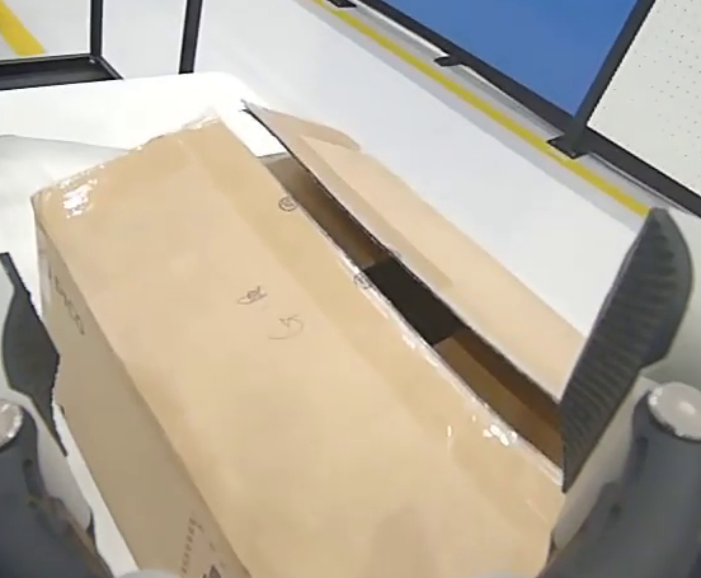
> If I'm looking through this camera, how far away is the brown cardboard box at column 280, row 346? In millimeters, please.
286 mm.
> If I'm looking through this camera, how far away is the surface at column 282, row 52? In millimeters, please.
2369 mm.
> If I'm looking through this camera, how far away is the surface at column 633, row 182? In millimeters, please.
2374 mm.
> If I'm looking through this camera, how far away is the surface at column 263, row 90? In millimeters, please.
2105 mm.
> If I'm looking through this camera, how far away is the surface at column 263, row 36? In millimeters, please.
2425 mm.
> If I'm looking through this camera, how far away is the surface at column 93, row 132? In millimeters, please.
661 mm.
